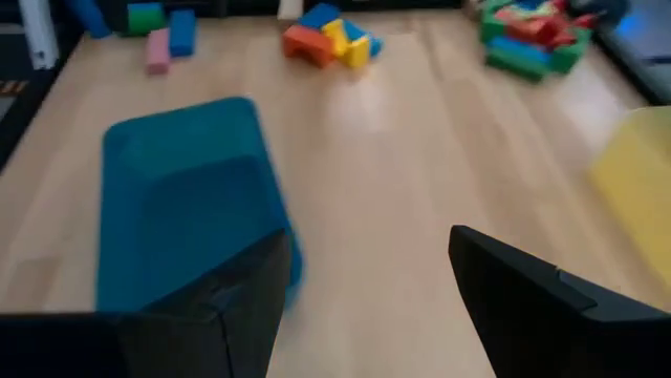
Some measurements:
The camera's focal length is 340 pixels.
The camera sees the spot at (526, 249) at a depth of 293 millimeters.
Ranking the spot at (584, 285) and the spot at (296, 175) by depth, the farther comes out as the spot at (296, 175).
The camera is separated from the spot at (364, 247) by 292 millimeters.
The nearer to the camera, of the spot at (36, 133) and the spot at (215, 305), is the spot at (215, 305).
